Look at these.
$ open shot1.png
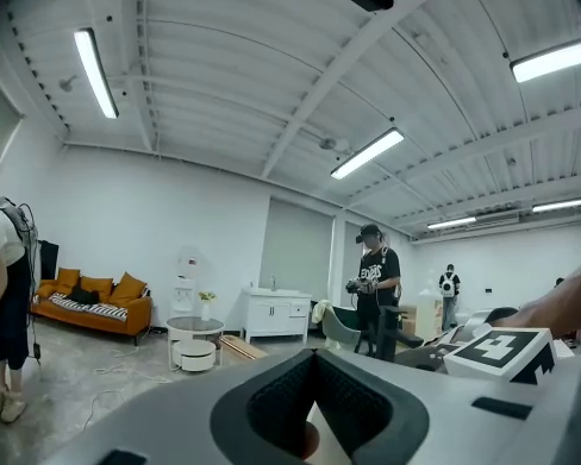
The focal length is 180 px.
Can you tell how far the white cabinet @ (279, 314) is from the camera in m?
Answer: 2.37 metres
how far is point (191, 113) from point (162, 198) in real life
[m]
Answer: 1.25 metres
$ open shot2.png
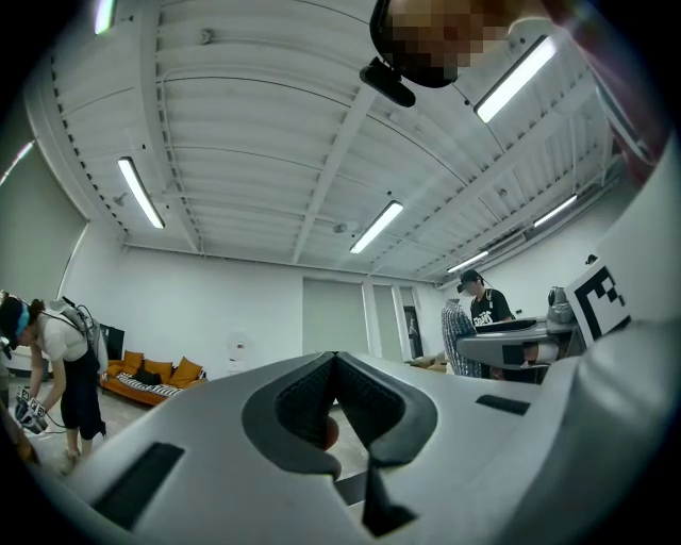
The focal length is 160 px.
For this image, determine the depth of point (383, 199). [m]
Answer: 1.98 metres
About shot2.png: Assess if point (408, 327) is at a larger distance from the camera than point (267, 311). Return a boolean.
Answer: True
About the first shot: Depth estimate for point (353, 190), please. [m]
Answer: 3.40 metres
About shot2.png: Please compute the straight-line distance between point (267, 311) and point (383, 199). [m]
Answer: 2.55 metres
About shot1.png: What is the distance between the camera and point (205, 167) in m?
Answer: 2.84 metres
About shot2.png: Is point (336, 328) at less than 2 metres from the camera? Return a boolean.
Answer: False
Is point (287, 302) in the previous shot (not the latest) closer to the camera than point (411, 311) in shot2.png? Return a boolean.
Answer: True
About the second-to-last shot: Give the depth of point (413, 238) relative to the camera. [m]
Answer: 4.69 metres
